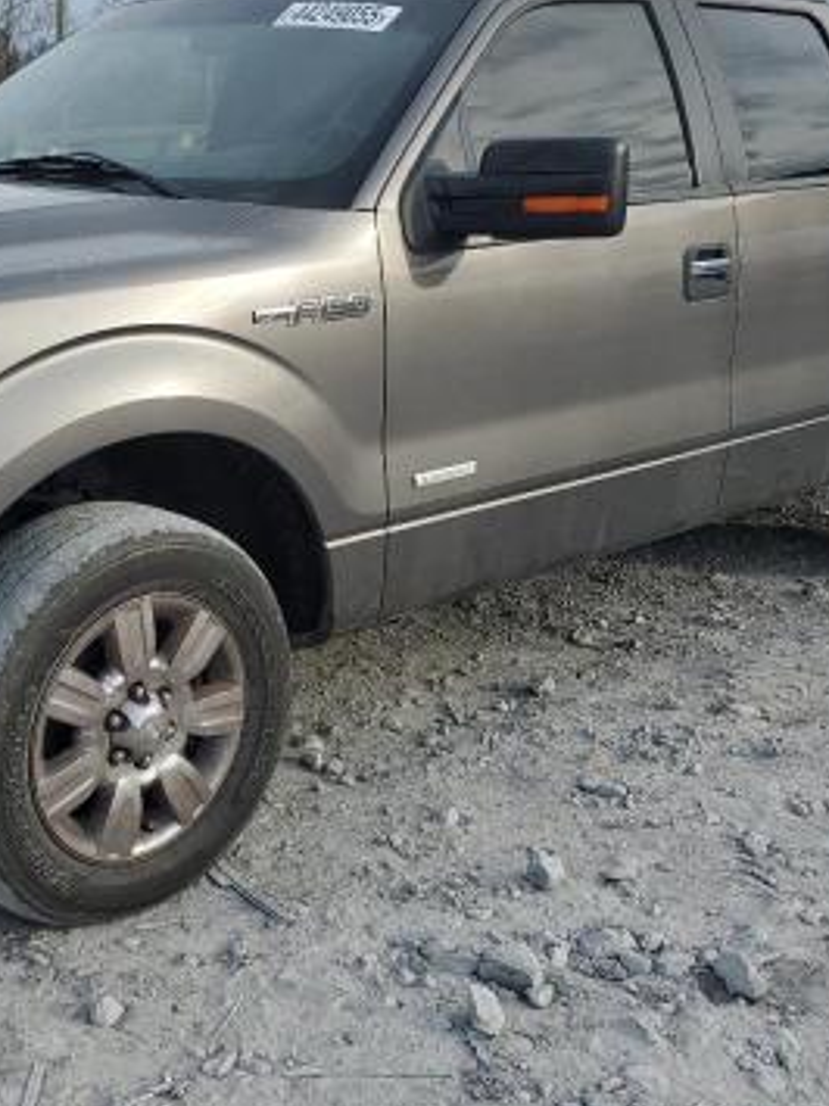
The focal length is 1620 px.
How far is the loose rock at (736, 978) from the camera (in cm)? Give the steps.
Opposite edges: (705, 974), (766, 974)
Real size ≈ 10.8 cm
Size in pixels = 766 − 705 = 61 px
Depth = focal length × real size / size in pixels = 1620 × 10.8 / 61 = 286.8 cm
